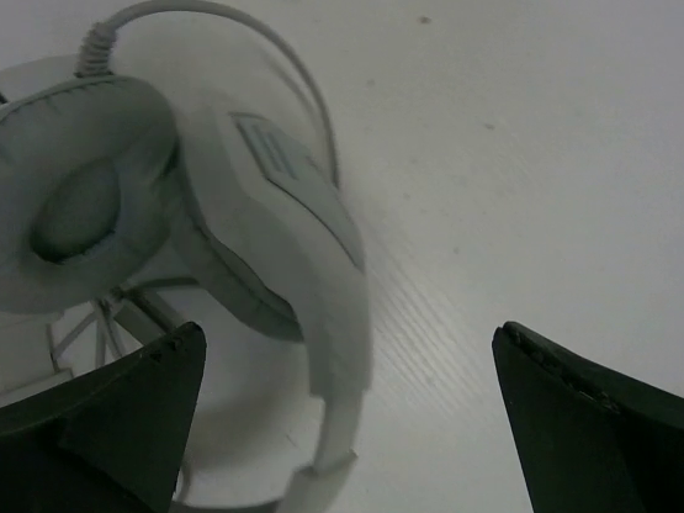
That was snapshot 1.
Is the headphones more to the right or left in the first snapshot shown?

Left

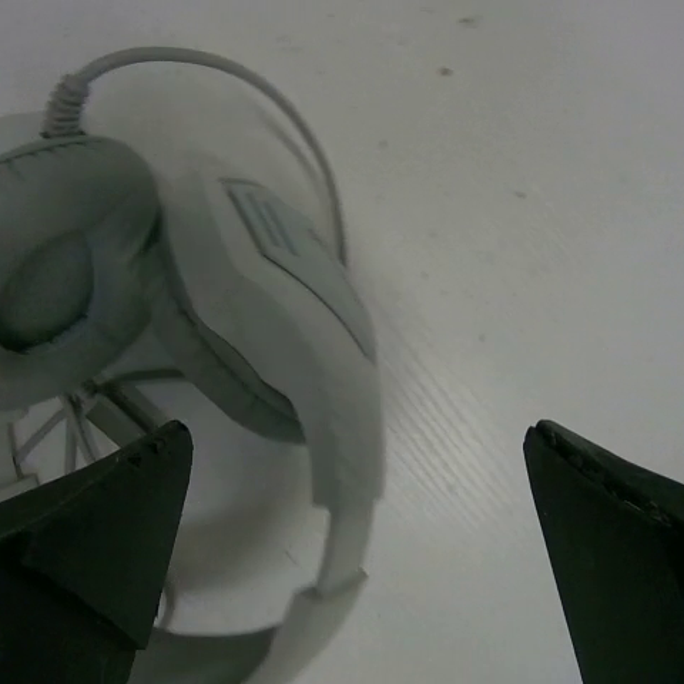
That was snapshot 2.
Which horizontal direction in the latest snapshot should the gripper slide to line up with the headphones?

Left

